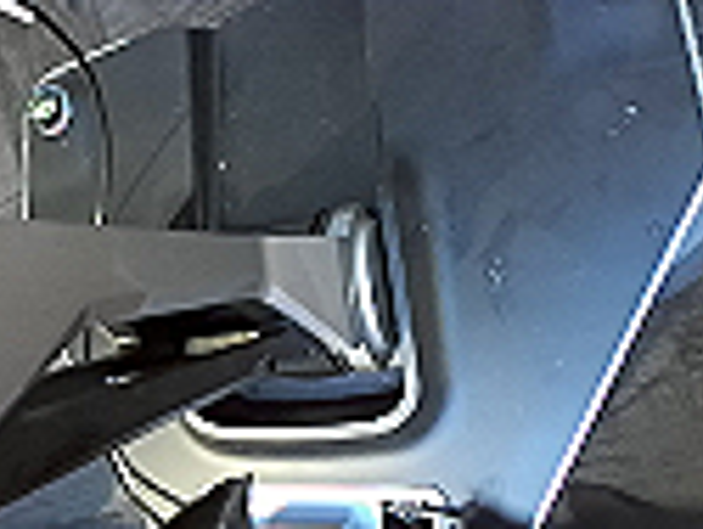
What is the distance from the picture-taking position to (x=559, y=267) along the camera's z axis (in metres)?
0.363

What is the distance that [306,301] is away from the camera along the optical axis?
275mm

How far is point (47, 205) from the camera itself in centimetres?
52.9

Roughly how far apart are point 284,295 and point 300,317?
0.022m

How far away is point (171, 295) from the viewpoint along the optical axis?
18.4 centimetres

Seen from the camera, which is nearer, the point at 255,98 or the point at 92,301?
the point at 92,301

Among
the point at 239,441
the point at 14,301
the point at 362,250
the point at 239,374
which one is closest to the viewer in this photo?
the point at 14,301

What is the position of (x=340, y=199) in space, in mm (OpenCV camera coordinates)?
(-11, -59, 447)

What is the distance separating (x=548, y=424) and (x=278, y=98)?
37.7 cm

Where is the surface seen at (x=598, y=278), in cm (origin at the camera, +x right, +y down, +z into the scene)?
(17.4, 1.0, 35.3)

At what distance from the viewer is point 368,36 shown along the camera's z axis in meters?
0.432

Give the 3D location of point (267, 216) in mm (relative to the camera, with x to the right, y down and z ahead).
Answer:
(-81, -46, 467)

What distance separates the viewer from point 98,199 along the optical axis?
505 mm

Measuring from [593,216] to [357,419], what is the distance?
229 millimetres

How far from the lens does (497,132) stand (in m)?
0.387

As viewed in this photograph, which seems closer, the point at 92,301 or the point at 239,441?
the point at 92,301

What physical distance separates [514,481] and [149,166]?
0.432 meters

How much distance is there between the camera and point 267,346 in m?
0.259

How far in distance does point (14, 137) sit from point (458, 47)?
0.890m

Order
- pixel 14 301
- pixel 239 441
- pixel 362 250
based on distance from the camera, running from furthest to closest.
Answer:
pixel 239 441, pixel 362 250, pixel 14 301

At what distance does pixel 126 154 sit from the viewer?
1.640ft

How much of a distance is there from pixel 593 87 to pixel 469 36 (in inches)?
4.09

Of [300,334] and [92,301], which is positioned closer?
[92,301]
